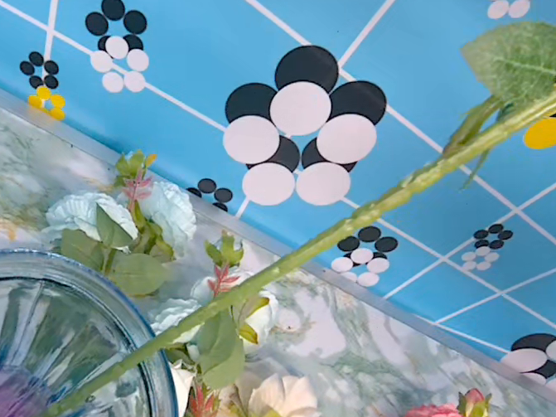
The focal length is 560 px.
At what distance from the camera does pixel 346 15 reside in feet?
1.64

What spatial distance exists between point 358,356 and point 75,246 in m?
0.35

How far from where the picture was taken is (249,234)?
25.03 inches

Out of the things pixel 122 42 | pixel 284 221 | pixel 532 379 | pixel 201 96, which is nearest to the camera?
pixel 122 42

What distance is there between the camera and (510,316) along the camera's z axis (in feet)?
2.54

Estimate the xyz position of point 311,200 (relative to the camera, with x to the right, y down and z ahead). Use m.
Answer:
(0.031, -0.006, 0.639)

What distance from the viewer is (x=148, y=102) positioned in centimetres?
54.9

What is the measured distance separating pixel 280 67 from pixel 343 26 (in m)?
0.06

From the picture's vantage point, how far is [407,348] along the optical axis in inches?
27.28

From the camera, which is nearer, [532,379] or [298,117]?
[298,117]

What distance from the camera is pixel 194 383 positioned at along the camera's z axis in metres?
0.41

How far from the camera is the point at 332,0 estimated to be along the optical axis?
19.37 inches

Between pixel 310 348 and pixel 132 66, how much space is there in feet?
1.05

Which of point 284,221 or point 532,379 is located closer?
point 284,221

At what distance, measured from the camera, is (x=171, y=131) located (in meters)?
0.57

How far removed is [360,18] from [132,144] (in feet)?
0.79

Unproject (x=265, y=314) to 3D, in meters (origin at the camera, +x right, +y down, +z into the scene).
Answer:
(-0.013, 0.088, 0.492)

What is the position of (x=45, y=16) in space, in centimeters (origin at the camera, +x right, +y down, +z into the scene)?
(-20.8, -16.0, 48.4)

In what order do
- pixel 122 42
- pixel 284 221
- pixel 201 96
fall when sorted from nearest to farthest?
pixel 122 42
pixel 201 96
pixel 284 221

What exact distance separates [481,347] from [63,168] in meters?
0.61

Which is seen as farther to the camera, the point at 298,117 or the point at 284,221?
the point at 284,221

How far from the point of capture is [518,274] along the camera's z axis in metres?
0.72

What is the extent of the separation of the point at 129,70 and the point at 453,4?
273mm
